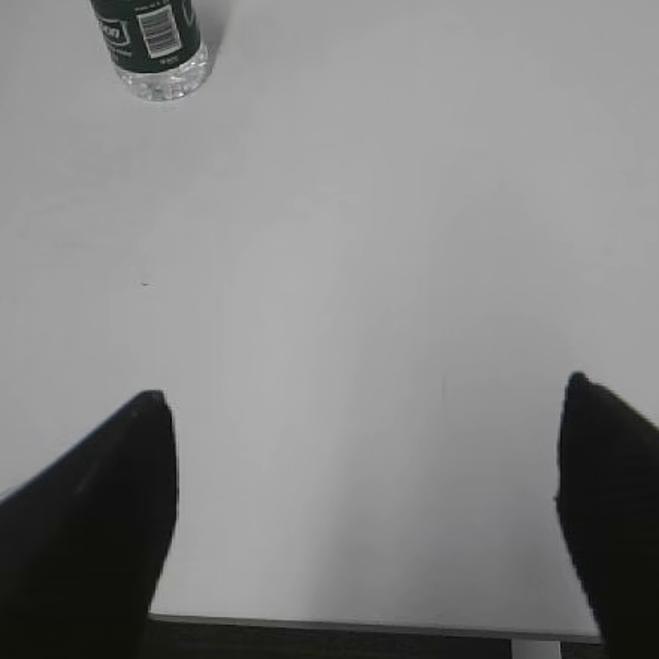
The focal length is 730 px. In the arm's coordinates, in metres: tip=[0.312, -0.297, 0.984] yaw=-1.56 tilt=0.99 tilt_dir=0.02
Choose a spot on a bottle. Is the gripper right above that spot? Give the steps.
Bottle: pixel (147, 29)
Where the gripper would land: (371, 624)
Error right in the picture ≈ -0.125 m
Error up in the picture ≈ 0.314 m
Picture right, in the arm's axes = (cos(yaw), sin(yaw)) = (cos(-1.56), sin(-1.56)) = (0.011, -1.000)
Picture up, in the arm's axes = (-sin(yaw), cos(yaw)) = (1.000, 0.011)
Move = error right * picture right + error up * picture up = -0.125 * (0.011, -1.000) + 0.314 * (1.000, 0.011) = (0.313, 0.128) m
New position = tip + move = (0.312, -0.297) + (0.313, 0.128) = (0.625, -0.169) m
Length of the move = sqrt(0.313^2 + 0.128^2) = 0.338 m
Lined up (within 0.02 m)? 0.338 >= 0.02, so no
